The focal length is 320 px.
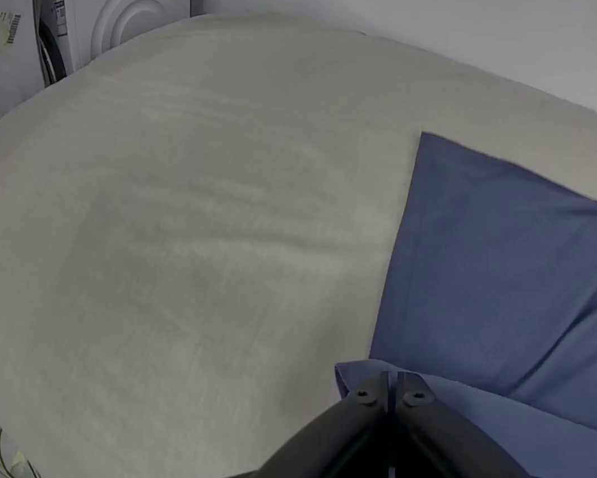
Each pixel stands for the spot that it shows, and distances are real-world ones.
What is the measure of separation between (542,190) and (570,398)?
0.283 m

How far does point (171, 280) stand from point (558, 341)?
0.329 metres

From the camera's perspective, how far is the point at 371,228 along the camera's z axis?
0.941 ft

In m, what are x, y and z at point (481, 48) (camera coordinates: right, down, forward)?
(0.555, -0.640, 0.792)

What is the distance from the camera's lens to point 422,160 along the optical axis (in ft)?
1.167

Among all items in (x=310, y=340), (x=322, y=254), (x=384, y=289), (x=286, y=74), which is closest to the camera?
(x=310, y=340)

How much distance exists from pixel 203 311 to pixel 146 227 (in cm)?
11.0

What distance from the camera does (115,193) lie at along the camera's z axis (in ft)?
1.044

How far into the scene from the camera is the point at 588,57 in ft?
1.985

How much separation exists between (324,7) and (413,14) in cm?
32.1

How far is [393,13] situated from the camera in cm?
85.9

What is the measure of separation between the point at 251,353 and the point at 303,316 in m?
0.047

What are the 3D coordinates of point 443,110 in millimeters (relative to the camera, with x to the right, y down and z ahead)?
(234, -221, 467)

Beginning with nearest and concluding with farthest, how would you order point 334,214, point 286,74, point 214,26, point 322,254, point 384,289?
point 384,289, point 322,254, point 334,214, point 286,74, point 214,26

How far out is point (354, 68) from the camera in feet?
1.903

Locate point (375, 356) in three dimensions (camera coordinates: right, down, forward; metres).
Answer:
(0.050, 0.082, 0.206)

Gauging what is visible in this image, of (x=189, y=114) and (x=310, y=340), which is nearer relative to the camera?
(x=310, y=340)

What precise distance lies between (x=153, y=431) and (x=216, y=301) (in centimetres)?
10.5

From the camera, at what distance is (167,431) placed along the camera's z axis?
17.5 cm

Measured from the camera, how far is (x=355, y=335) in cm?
21.9

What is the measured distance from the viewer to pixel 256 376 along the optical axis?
0.201 meters

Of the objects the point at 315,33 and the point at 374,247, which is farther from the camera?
the point at 315,33

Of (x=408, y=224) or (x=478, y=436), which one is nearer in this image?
(x=478, y=436)
